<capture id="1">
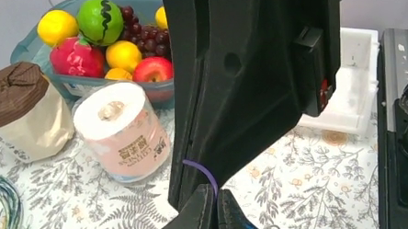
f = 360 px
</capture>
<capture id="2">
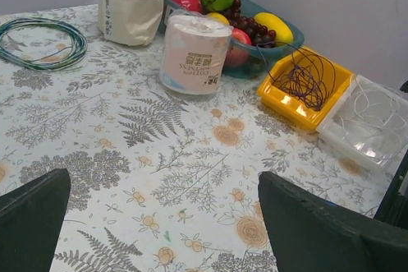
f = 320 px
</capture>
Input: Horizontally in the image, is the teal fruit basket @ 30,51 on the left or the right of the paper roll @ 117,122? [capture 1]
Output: left
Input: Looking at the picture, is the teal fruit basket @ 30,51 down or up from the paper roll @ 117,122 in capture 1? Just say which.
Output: up
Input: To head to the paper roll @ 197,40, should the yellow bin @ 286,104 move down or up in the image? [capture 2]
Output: up
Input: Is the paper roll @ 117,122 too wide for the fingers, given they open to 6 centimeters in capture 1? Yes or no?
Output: Yes
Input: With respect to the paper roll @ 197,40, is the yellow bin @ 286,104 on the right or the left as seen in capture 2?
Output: right
